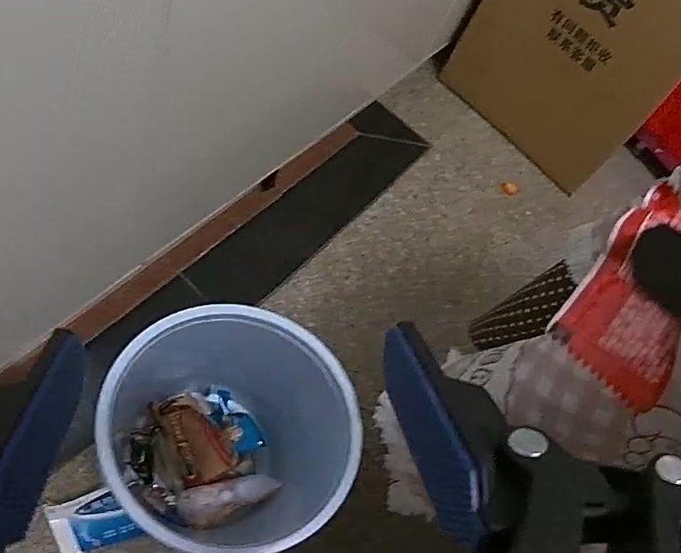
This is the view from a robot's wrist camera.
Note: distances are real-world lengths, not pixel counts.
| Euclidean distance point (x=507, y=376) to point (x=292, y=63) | 42.5 centimetres |
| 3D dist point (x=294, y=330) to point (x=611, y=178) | 112.5 centimetres |
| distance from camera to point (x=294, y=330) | 52.4 centimetres |
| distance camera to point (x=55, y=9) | 25.5 centimetres |
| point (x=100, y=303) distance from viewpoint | 68.9 centimetres |
